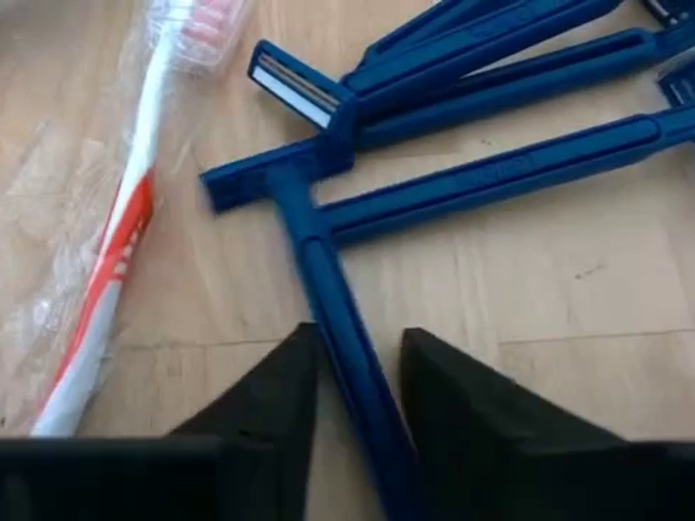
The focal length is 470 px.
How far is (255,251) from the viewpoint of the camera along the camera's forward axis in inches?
4.39

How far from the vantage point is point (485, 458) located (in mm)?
65

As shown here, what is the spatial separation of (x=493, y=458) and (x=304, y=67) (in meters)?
0.089

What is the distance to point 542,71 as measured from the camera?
12.0 centimetres

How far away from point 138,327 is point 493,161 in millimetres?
89

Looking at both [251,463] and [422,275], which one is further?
[422,275]

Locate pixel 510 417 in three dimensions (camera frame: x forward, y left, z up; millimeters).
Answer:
(65, -22, -21)

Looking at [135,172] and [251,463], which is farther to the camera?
[135,172]

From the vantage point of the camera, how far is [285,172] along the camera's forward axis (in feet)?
0.352

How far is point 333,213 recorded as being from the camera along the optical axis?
0.105m

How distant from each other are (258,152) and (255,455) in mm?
87

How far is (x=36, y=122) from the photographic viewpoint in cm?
12.2

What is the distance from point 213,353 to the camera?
10.4 cm

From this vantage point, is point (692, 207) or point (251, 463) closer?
point (251, 463)

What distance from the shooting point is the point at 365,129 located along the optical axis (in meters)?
0.114

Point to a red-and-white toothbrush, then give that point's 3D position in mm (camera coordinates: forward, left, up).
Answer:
(120,248), at (103, 52, 3)

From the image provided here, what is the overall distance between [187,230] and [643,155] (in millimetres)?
106

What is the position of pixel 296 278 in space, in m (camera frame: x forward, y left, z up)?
(0.110, 0.012, -0.004)
